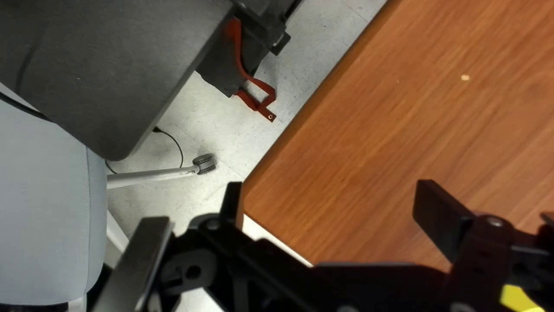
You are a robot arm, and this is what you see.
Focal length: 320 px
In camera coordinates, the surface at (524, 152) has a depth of 0.250 meters.
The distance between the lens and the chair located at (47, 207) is 0.611 meters.
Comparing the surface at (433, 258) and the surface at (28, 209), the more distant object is the surface at (28, 209).
